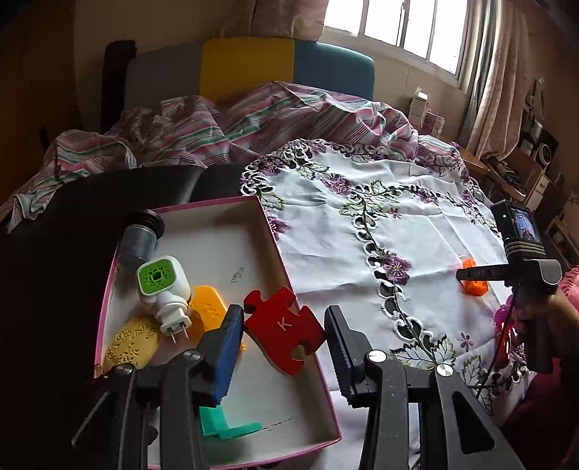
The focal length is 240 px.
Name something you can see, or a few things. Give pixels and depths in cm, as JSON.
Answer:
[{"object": "pink-rimmed box", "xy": [274, 246], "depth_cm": 25.6}]

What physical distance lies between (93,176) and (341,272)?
60.9 cm

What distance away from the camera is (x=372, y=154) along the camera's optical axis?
1.907ft

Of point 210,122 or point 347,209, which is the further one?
point 210,122

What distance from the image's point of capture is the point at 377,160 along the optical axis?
22.65 inches

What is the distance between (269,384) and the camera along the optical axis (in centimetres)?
16.9

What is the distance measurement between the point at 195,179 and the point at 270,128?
33.3cm

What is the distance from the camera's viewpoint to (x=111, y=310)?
18.1 cm

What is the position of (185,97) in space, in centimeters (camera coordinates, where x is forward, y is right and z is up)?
(72.0, -38.8, 53.1)

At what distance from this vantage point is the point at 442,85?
1.081 metres

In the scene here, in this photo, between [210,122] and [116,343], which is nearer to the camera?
[116,343]

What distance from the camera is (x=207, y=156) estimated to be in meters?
0.576

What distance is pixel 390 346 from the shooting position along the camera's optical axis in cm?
21.2

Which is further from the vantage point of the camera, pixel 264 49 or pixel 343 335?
pixel 264 49

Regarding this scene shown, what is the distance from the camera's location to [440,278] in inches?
11.81

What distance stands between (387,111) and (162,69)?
914 mm

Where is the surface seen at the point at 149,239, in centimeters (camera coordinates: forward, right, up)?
(23.8, -16.2, -0.4)

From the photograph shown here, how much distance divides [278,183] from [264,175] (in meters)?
0.039
